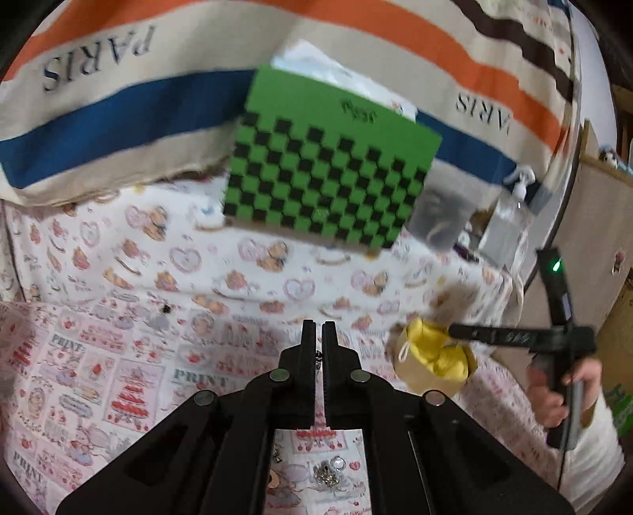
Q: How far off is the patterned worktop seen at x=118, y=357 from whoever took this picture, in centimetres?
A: approximately 17.1 cm
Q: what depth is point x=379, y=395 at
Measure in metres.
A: approximately 0.066 m
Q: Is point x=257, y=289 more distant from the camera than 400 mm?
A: no
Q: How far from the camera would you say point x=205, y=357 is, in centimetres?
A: approximately 21.7 cm
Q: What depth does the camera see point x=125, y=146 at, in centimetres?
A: approximately 15.4 cm
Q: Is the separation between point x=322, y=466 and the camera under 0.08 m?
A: no
